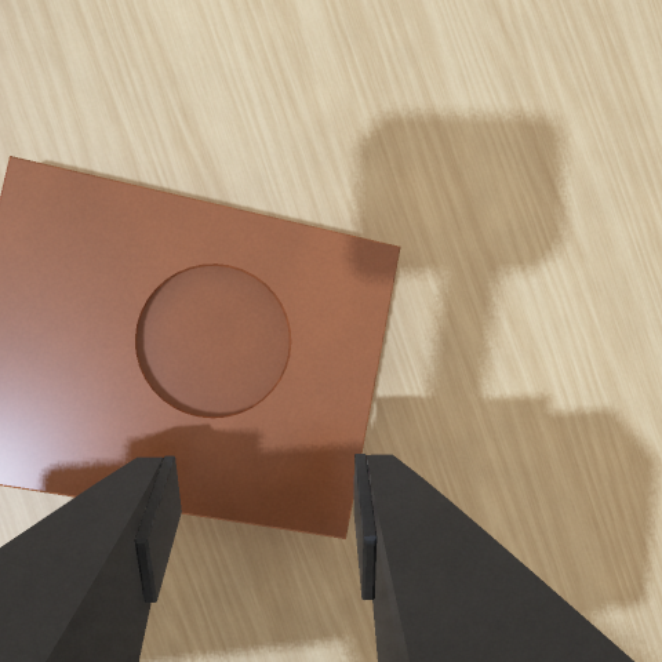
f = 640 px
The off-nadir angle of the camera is 11 deg.
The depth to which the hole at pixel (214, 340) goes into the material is 0.004 metres.
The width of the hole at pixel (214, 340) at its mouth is 0.036 metres.
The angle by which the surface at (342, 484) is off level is 0 deg.
